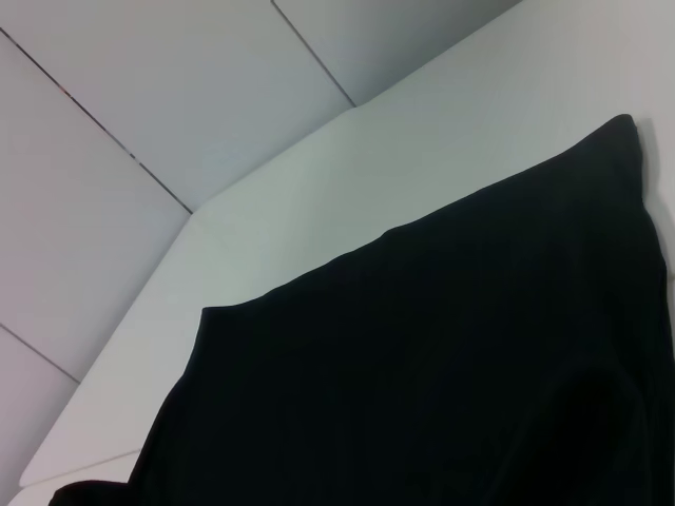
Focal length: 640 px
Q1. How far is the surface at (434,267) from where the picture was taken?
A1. I'd estimate 51.7 cm.

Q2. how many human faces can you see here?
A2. there are zero faces in view.

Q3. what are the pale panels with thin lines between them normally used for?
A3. they look like tiles or panels, which are normally used to cover a surface like a floor or wall.

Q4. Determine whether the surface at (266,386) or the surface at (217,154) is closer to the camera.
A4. Going with the surface at (266,386).

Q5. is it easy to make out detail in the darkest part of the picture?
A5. no, the darkest area is nearly solid black with very little detail showing.

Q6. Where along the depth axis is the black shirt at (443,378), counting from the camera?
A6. Approximately 41.4 cm.

